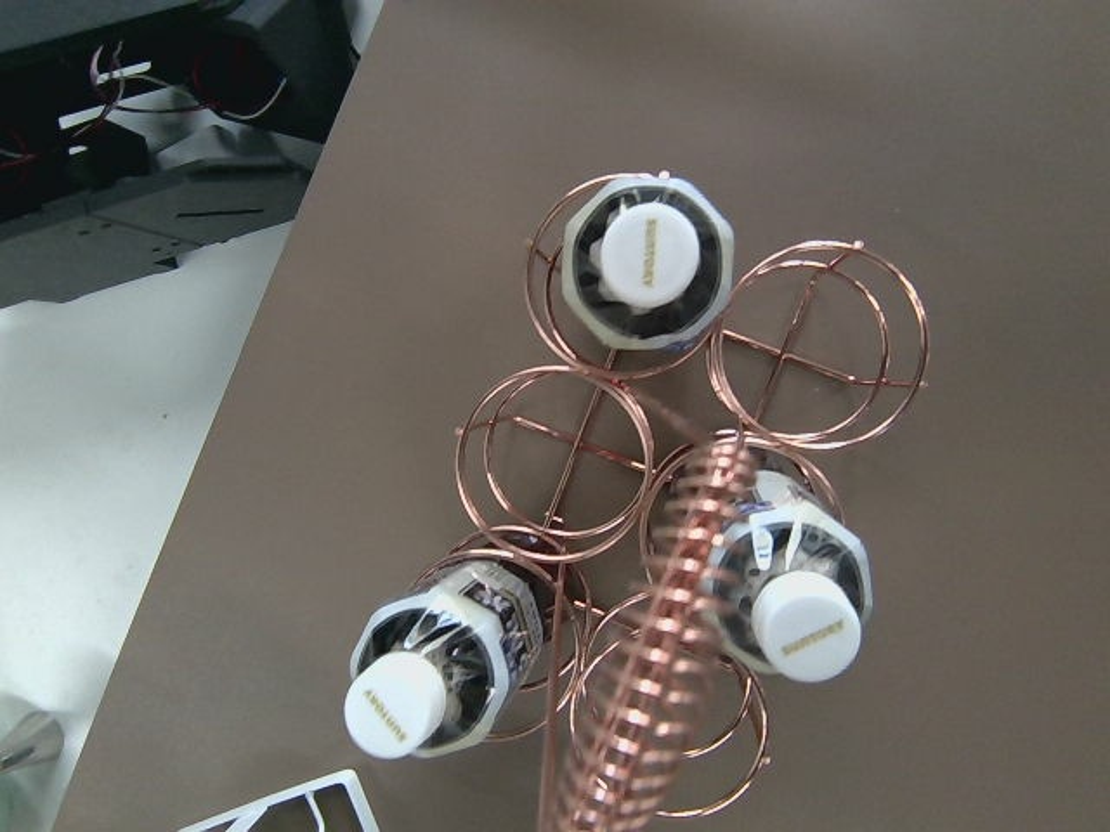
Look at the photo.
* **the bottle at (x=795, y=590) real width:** 0.056 m
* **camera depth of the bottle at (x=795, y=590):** 0.272 m
